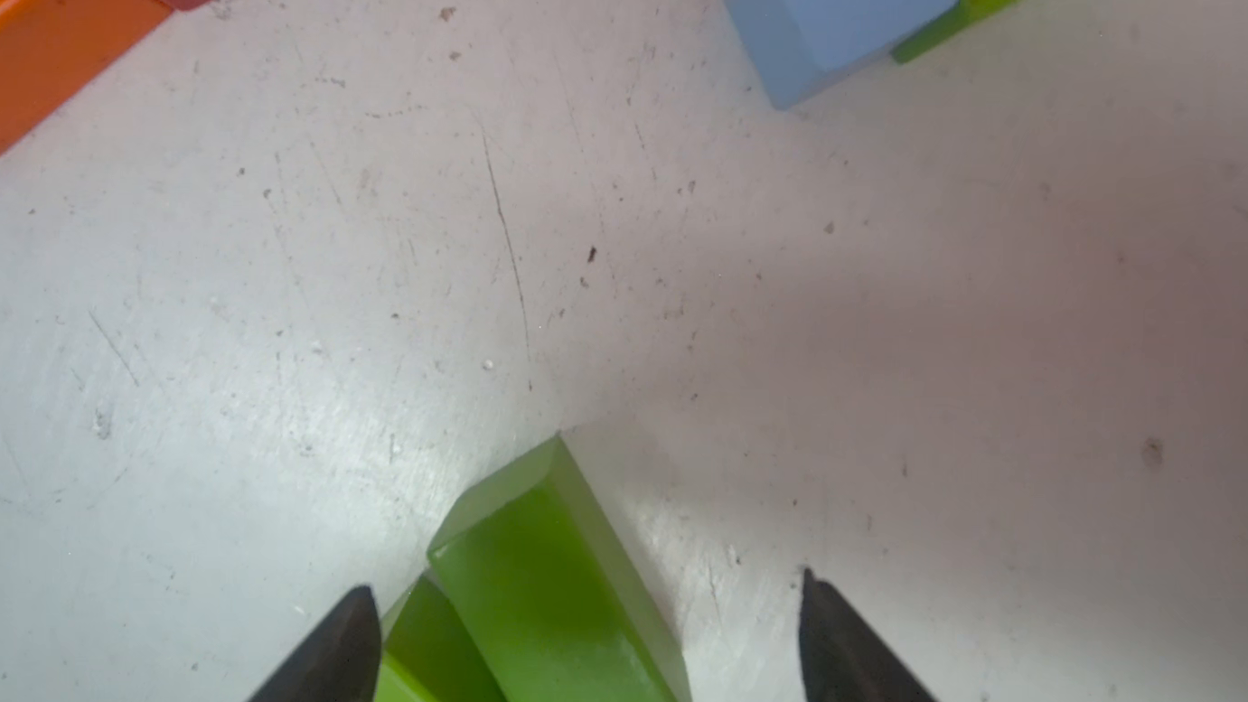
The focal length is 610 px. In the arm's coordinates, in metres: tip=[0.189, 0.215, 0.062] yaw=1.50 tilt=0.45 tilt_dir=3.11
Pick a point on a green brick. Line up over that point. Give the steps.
Green brick: at (565, 631)
Where the gripper would land: (606, 512)
Gap right in the picture: about -0.008 m
Gap up in the picture: about -0.019 m
Picture right, in the arm's axes = (cos(yaw), sin(yaw)) = (cos(1.50), sin(1.50)) = (0.071, 0.997)
Picture up, in the arm's axes = (-sin(yaw), cos(yaw)) = (-0.997, 0.071)
Move = gap right * picture right + gap up * picture up = -0.008 * (0.071, 0.997) + (-0.019) * (-0.997, 0.071) = (0.018, -0.009) m
New position = tip + move = (0.189, 0.215) + (0.018, -0.009) = (0.207, 0.206) m
Length of the move = sqrt(0.018^2 + (-0.009)^2) = 0.02012 m
Lined up already (within 0.02 m)? 0.02012 >= 0.02, so no
